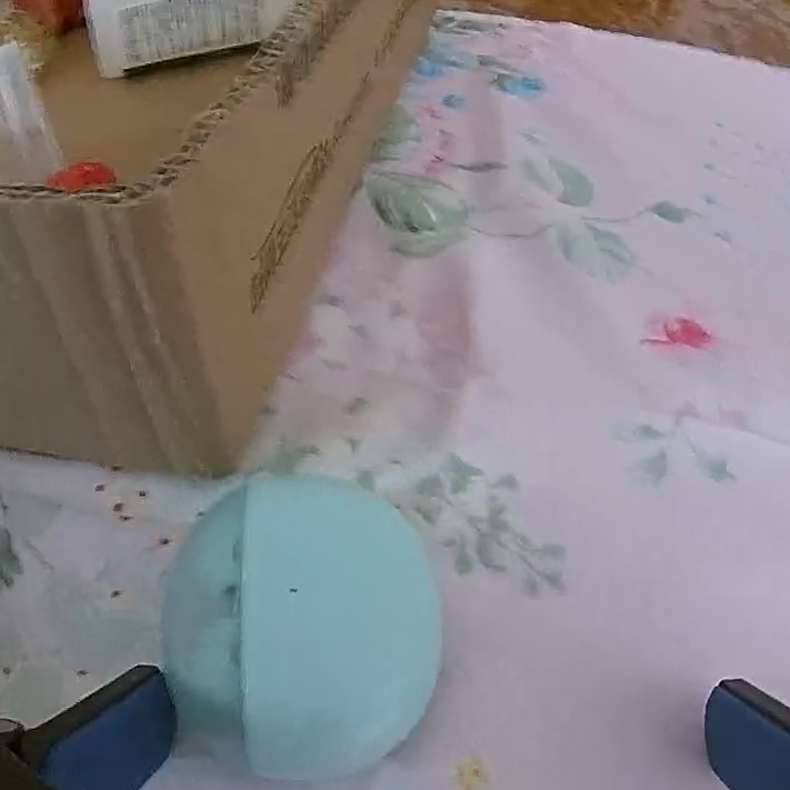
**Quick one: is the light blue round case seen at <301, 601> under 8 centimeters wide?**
Yes.

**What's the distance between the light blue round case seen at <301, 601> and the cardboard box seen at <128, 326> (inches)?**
2.2 inches.

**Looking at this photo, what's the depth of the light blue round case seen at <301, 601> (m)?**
0.124 meters.

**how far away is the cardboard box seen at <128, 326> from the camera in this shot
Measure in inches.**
5.1 inches.

